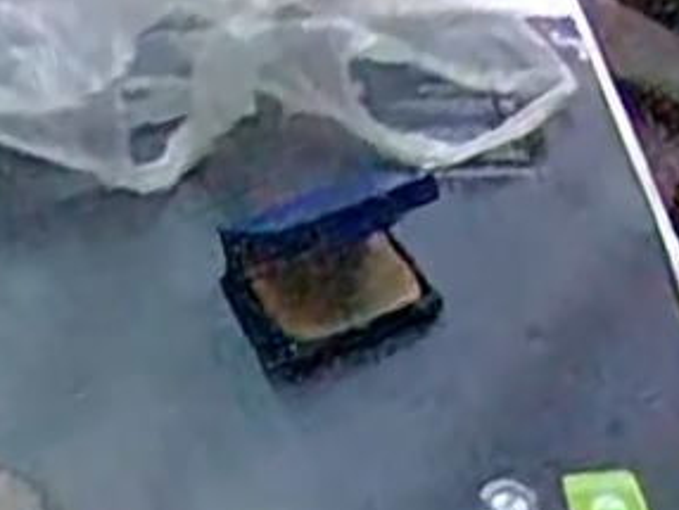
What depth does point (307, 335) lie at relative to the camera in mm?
541

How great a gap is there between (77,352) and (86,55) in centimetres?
10.6

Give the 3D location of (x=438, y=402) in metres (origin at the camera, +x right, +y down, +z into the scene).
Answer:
(0.034, 0.051, 0.551)

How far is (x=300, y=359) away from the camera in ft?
1.787

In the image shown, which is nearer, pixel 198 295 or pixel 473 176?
pixel 198 295

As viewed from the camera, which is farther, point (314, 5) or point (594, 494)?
point (314, 5)

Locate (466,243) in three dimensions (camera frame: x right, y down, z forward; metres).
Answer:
(0.048, -0.005, 0.597)

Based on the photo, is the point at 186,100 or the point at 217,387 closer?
the point at 217,387

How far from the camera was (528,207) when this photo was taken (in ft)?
1.998

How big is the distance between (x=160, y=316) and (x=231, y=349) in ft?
0.094

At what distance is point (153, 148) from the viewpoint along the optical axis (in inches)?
23.55

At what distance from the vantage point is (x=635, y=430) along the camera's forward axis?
0.545 metres

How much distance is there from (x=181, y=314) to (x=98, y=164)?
0.215 ft

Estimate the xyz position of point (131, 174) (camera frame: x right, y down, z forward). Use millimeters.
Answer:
(-77, -30, 573)

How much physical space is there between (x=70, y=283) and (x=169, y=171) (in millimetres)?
60

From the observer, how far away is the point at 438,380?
1.826ft

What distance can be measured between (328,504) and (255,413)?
41 millimetres

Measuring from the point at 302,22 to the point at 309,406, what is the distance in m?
0.148

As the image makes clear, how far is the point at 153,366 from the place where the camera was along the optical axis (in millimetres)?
534

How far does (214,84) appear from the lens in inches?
23.04

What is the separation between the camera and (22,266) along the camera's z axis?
0.550 meters
